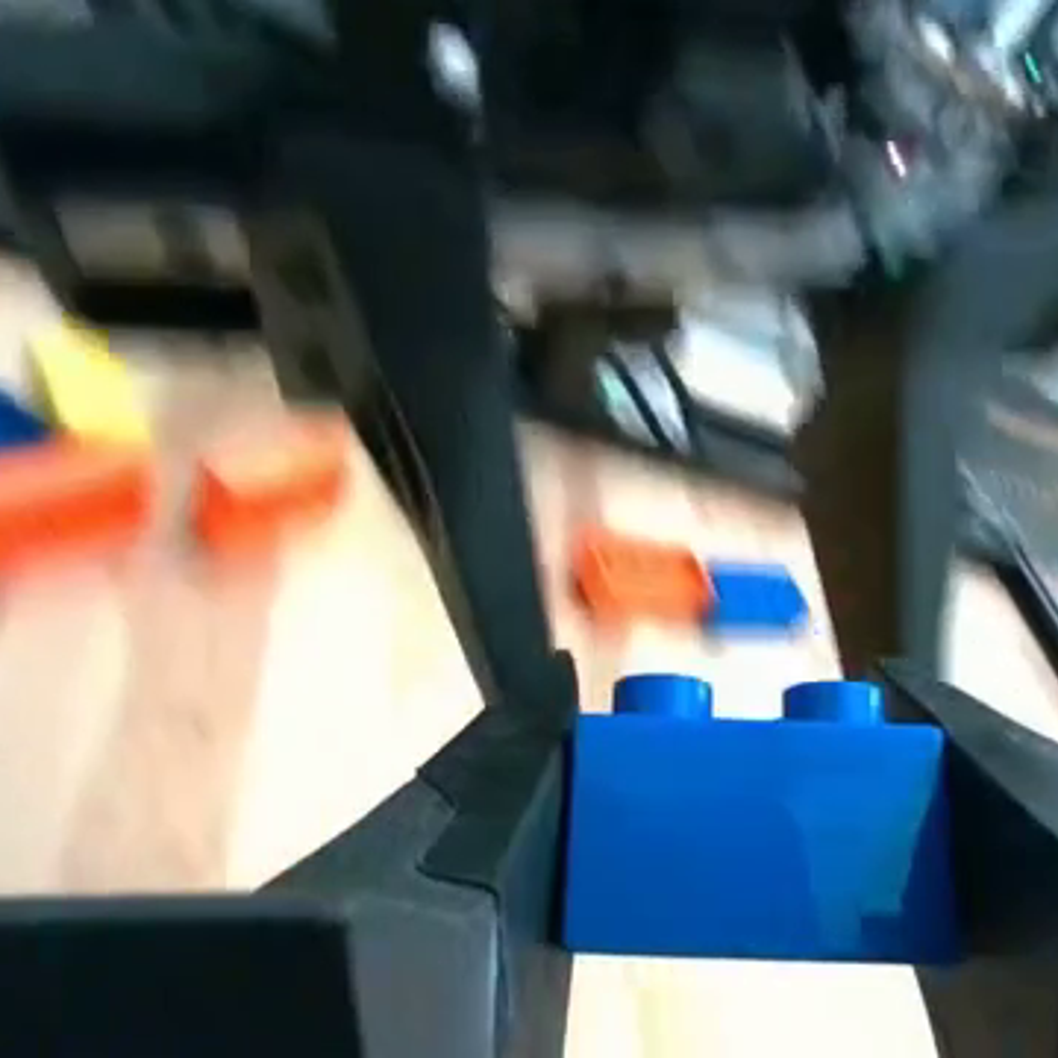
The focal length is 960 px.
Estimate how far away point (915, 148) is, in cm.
14.9
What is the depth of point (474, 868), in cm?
6.2
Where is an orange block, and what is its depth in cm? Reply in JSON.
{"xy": [54, 498], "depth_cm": 33.9}
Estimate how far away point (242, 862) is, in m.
0.303
